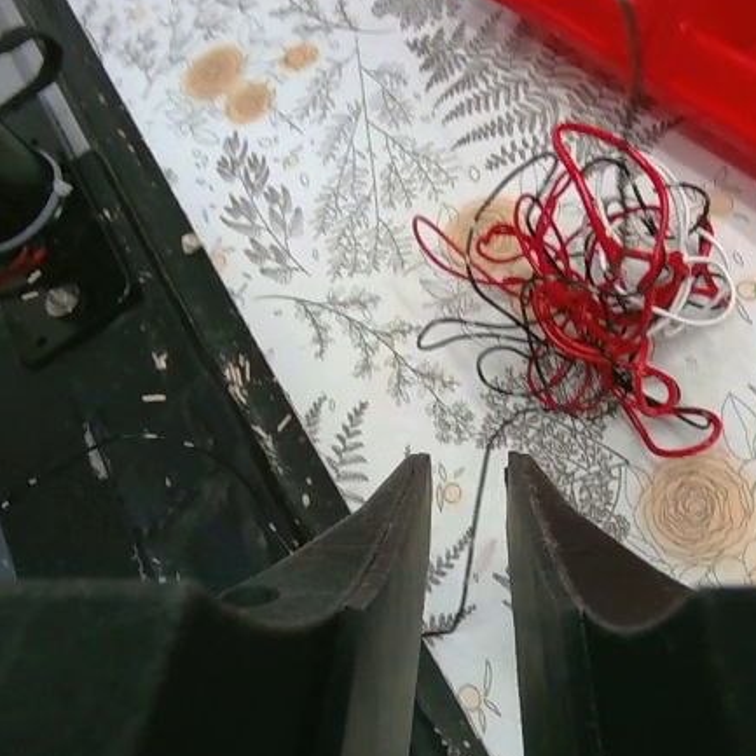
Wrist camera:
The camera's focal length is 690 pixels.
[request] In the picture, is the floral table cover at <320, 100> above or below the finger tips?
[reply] above
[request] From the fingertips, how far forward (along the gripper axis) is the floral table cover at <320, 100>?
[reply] 10.6in
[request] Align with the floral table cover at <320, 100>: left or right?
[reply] left
